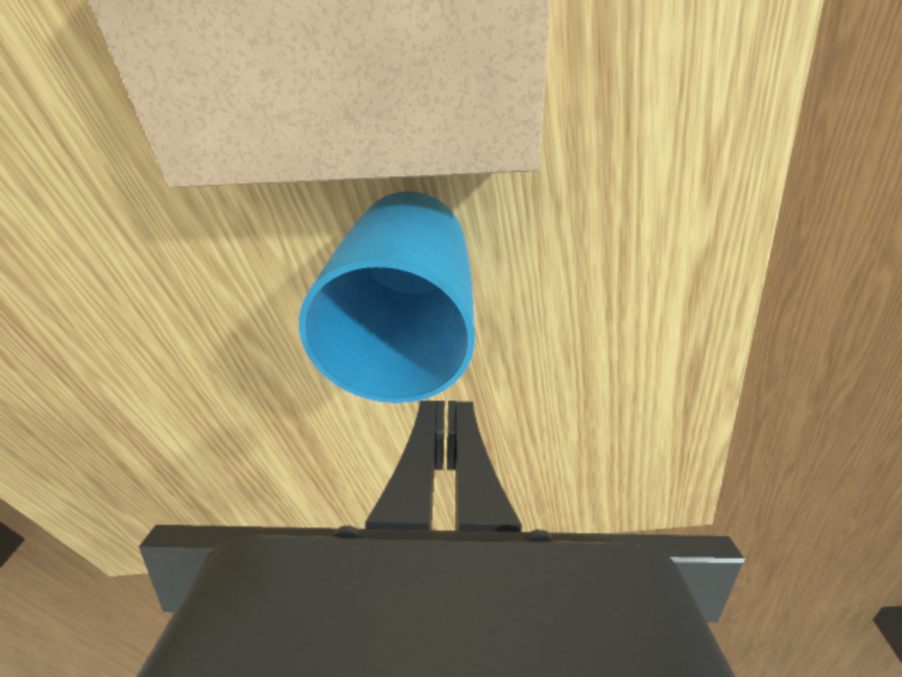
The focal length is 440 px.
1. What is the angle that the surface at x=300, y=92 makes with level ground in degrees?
0 degrees
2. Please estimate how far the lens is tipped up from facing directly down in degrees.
36 degrees
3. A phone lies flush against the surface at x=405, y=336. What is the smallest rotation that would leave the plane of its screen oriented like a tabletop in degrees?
87 degrees
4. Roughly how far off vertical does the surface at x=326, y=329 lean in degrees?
1 degree
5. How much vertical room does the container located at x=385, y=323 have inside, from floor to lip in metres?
0.086 m
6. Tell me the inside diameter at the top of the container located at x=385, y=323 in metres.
0.066 m
